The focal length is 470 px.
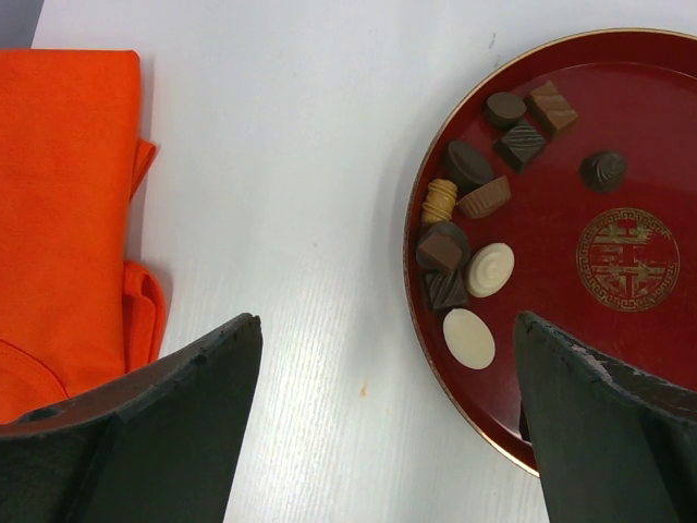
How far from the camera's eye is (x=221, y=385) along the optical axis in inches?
4.51

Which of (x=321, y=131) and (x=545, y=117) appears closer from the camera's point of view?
(x=545, y=117)

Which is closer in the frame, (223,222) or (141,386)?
(141,386)

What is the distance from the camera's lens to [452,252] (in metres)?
0.284

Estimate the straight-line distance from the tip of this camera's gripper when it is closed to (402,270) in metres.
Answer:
0.169

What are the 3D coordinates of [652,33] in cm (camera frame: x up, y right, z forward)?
(15.2, 20.2, 29.3)

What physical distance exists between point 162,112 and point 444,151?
20.0 cm

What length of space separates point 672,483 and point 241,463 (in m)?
0.294

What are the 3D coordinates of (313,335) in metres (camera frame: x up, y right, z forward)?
(-0.049, -0.023, 0.317)

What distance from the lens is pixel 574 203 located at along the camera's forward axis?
1.002ft

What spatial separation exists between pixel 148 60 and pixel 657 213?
37.2 centimetres

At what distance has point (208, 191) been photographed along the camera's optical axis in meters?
0.334

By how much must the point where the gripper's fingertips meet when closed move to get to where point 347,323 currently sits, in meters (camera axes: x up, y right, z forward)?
(-0.022, -0.012, 0.166)

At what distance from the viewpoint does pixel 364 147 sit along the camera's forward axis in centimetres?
32.7

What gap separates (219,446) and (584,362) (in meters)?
0.085

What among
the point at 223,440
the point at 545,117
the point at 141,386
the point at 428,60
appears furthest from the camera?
the point at 428,60

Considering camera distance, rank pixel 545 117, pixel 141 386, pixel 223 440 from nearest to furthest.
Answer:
pixel 141 386
pixel 223 440
pixel 545 117

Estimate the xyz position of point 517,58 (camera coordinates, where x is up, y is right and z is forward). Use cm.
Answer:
(13.3, 11.1, 29.9)

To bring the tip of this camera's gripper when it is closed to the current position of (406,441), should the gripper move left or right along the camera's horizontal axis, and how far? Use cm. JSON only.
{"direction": "right", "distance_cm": 2.6}

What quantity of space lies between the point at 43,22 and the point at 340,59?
0.218 metres

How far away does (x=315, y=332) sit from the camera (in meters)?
0.317

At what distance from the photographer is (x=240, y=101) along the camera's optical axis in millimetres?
339

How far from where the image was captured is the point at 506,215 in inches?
12.15

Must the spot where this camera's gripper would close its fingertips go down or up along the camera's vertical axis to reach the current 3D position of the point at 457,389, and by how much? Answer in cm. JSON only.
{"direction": "down", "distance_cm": 6.1}

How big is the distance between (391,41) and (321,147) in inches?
3.62

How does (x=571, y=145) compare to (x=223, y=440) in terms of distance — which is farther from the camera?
(x=571, y=145)

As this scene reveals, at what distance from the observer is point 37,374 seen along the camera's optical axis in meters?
0.310
